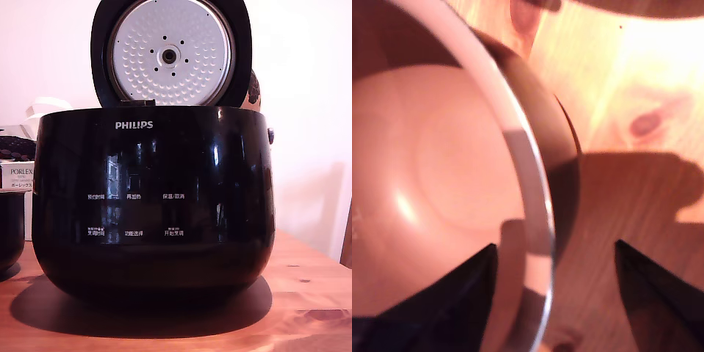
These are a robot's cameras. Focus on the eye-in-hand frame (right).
- Say which is more distant from the camera: pixel 619,255 or pixel 660,333. Return JSON.
- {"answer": "pixel 619,255"}
- Of pixel 645,293 and pixel 425,328, which sits deeper in the scene? Return JSON.
- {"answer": "pixel 645,293"}
- Is pixel 440,324 at less than 40 mm from the camera? Return JSON.
- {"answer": false}
